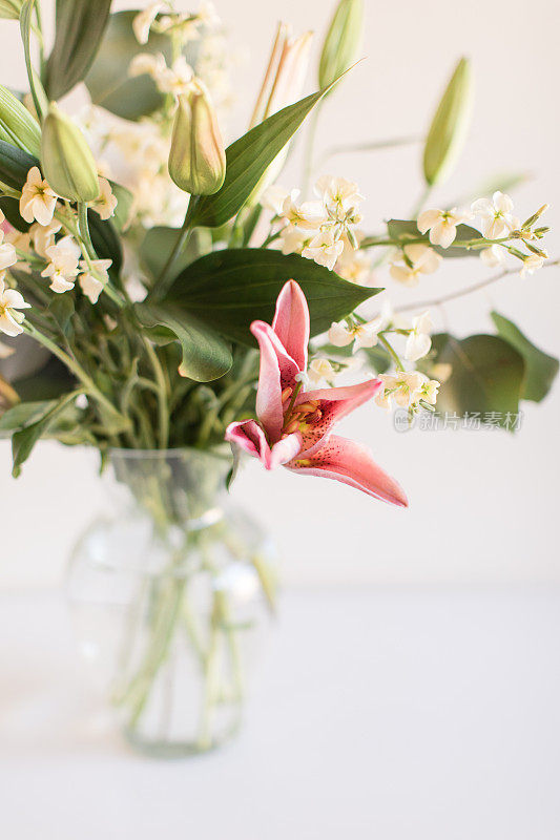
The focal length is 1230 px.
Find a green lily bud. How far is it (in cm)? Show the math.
Location: (449, 125)
Edge pixels: (431, 185), (467, 59)
Size in pixels = √((467 − 431)² + (185 − 59)²) = 131 px
Actual size ≈ 9.2 cm
Depth = focal length × actual size / size in pixels = 1230 × 9.2 / 131 = 86.4 cm
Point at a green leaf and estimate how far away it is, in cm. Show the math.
Location: (258, 290)
Edge pixels: (170, 288), (380, 290)
Size in pixels = √((380 − 170)² + (290 − 288)²) = 210 px
Actual size ≈ 13.2 cm
Depth = focal length × actual size / size in pixels = 1230 × 13.2 / 210 = 77.3 cm
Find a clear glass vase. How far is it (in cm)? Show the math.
Location: (171, 599)
Edge pixels: (169, 452), (178, 754)
Size in pixels = √((178 − 169)² + (754 − 452)²) = 302 px
Actual size ≈ 24.8 cm
Depth = focal length × actual size / size in pixels = 1230 × 24.8 / 302 = 101.0 cm
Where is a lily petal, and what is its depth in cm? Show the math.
Location: (350, 469)
Edge pixels: (308, 453), (403, 491)
Size in pixels = √((403 − 308)² + (491 − 453)²) = 102 px
Actual size ≈ 5.9 cm
Depth = focal length × actual size / size in pixels = 1230 × 5.9 / 102 = 71.1 cm
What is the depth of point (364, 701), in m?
1.124
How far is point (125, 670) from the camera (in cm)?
102.2
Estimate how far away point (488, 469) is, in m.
1.331
